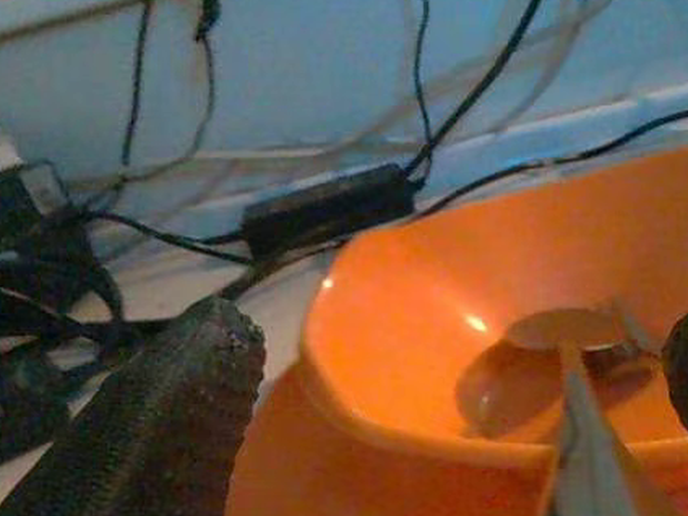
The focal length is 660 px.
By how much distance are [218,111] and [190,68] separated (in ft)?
0.12

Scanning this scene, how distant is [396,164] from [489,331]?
0.28 m

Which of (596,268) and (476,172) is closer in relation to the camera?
(596,268)

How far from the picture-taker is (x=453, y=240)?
28.1 cm

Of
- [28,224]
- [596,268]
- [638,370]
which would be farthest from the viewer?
[28,224]

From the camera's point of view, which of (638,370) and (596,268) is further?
(596,268)

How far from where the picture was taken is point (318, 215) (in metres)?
0.50

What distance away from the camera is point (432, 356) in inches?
9.59

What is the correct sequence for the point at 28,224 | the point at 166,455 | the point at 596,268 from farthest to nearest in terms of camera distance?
the point at 28,224
the point at 596,268
the point at 166,455

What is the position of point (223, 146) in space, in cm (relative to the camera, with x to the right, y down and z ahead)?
(-9.6, -8.9, 54.8)

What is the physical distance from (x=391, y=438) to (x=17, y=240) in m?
0.42

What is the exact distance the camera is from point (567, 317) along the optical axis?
0.26 meters

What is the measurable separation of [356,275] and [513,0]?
12.39 inches

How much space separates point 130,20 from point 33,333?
0.24 meters

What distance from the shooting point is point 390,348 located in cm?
23.4

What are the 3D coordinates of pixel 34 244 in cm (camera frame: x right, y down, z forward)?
(-21.9, -0.9, 49.3)

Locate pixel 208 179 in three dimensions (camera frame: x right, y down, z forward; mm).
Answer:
(-110, -64, 556)

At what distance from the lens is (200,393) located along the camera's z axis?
0.08 m

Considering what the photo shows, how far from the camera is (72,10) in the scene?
1.711 ft

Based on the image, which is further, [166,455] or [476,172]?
[476,172]

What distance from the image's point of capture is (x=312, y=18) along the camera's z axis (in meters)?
0.50

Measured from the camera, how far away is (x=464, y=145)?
1.734ft

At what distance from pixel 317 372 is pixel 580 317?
0.412 ft
